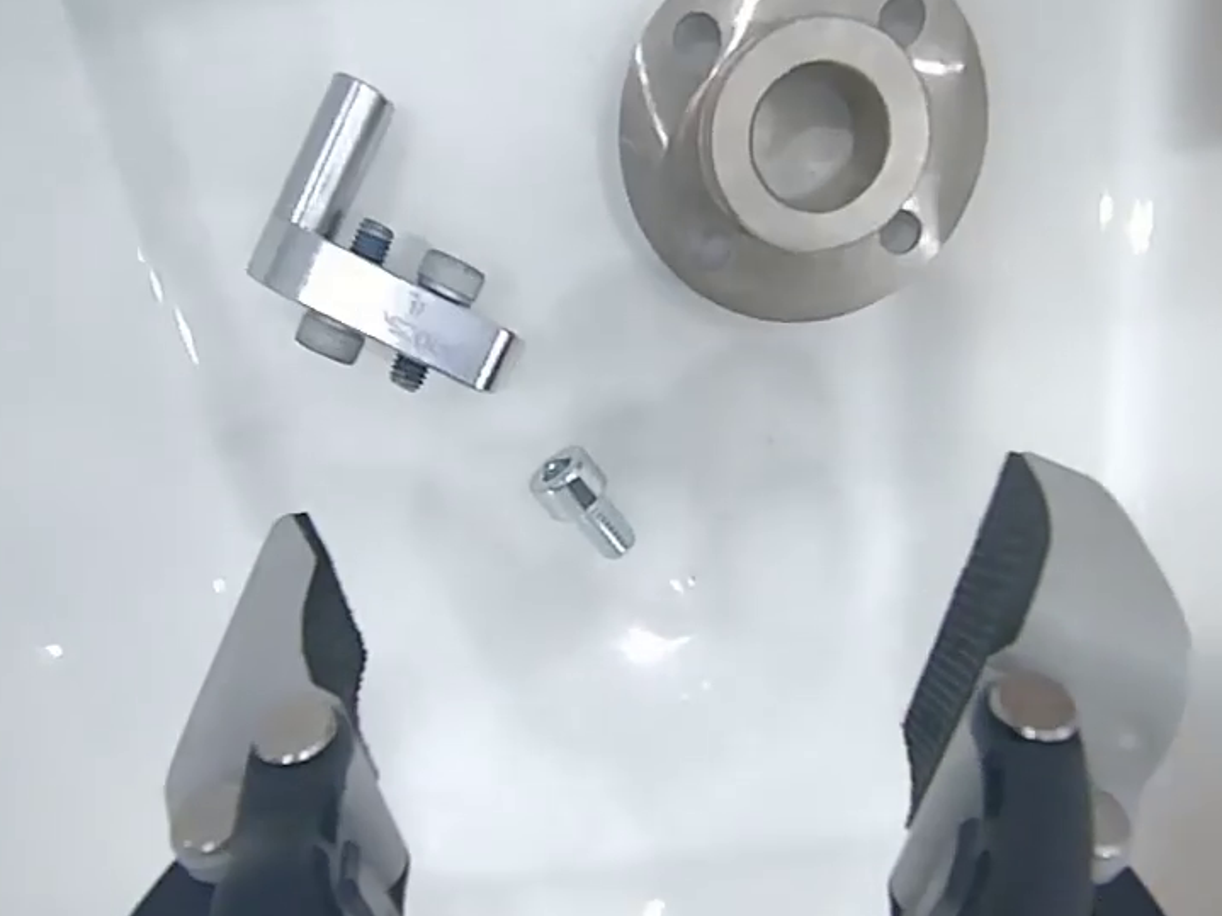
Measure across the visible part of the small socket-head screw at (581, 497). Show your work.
Physical size: about 2.5 cm
Endpoints: (548, 460), (629, 549)
Size in pixels = sqrt((629 - 548)^2 + (549 - 460)^2) = 120 px
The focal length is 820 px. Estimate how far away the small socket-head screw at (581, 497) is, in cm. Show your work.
Depth = focal length * physical size / size in pixels = 820 * 2.5 / 120 = 17.1 cm
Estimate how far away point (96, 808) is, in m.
0.19
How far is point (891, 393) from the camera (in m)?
0.15
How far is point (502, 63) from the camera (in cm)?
13.1
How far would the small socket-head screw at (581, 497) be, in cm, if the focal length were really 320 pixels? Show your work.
Depth = focal length * physical size / size in pixels = 320 * 2.5 / 120 = 6.7 cm
